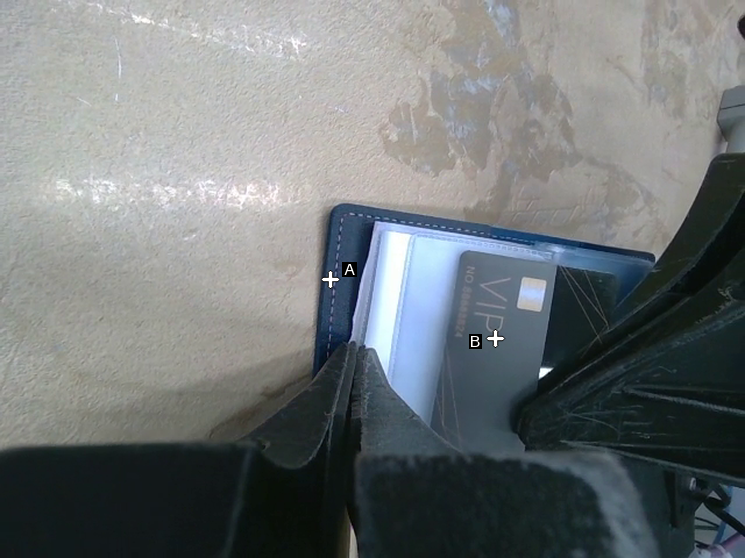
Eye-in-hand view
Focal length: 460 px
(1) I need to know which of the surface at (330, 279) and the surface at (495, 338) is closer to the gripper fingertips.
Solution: surface at (330, 279)
